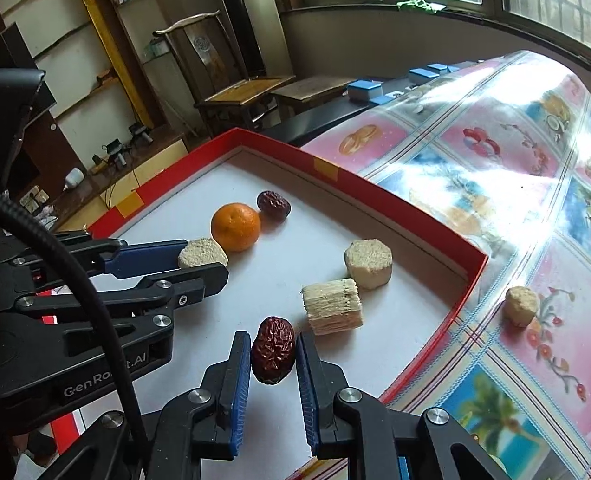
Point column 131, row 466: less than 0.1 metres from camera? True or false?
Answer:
true
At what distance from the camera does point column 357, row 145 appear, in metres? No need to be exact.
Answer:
0.27 metres
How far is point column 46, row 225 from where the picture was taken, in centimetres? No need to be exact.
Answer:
125 centimetres
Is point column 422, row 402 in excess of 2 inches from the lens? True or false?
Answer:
true
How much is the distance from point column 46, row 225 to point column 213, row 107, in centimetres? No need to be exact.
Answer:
123 centimetres
